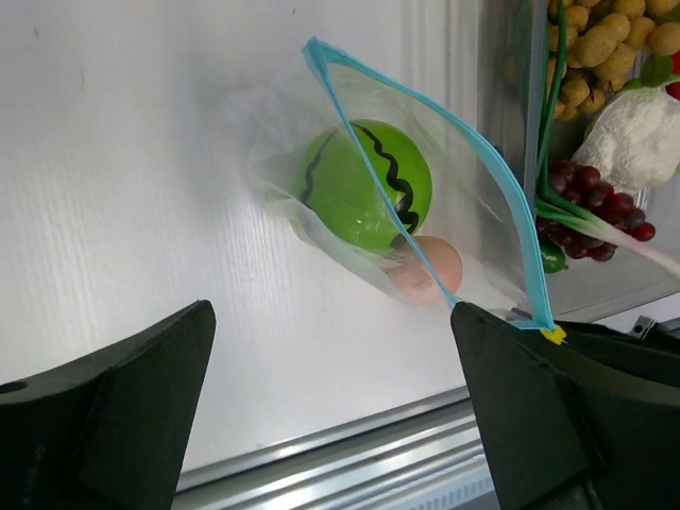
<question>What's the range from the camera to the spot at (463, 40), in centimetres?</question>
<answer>about 36.0cm</answer>
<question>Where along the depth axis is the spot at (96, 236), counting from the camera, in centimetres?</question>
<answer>about 28.8cm</answer>
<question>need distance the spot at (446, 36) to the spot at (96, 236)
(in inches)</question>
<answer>about 12.7in</answer>
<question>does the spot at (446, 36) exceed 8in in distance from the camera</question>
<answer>yep</answer>
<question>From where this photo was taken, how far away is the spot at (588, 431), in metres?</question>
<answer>about 0.070m</answer>
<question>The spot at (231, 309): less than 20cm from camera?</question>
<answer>nope</answer>
